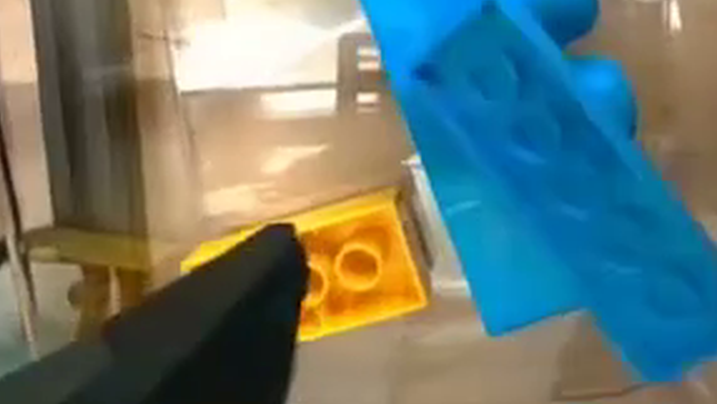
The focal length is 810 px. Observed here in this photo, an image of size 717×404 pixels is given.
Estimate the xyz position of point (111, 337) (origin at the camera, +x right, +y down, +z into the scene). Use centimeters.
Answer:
(-2.1, 1.2, 7.6)

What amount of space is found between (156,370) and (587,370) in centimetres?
20.9

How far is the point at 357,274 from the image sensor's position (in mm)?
237

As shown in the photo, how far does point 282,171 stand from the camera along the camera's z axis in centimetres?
25.1

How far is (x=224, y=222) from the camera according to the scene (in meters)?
0.257

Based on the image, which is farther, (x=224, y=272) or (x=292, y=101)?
(x=292, y=101)

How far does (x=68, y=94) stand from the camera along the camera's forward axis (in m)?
0.249

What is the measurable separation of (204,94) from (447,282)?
0.093 metres

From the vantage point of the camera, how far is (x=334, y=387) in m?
0.269

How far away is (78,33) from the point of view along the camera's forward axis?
0.808 feet

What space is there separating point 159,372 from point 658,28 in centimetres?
19.6

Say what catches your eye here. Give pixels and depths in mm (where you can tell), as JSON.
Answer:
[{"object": "blue block", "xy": [532, 89]}, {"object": "yellow block", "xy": [342, 262], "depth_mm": 236}]

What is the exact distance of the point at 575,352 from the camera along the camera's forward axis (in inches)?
9.99

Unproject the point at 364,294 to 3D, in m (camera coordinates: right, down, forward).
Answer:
(0.003, 0.026, 0.237)

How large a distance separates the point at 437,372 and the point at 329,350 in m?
0.035

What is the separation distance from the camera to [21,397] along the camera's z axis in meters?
0.067
